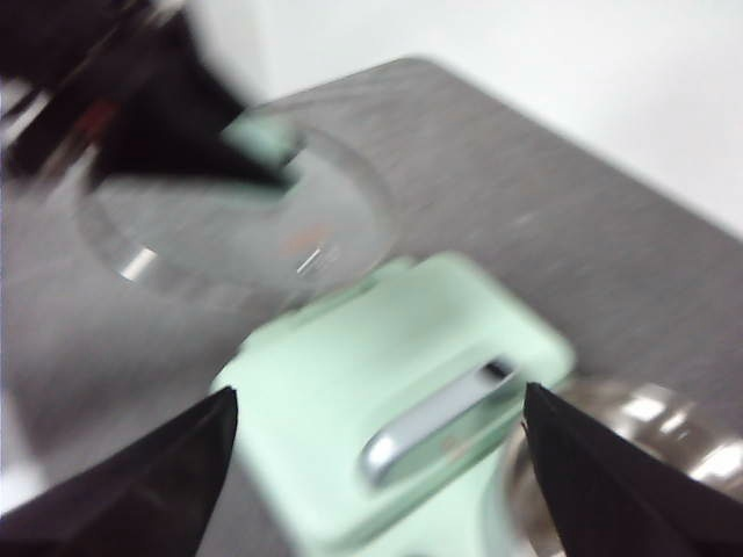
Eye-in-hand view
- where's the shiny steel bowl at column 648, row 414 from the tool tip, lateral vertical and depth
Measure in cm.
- 17.0 cm right, 13.2 cm down and 17.7 cm forward from the fingertips.
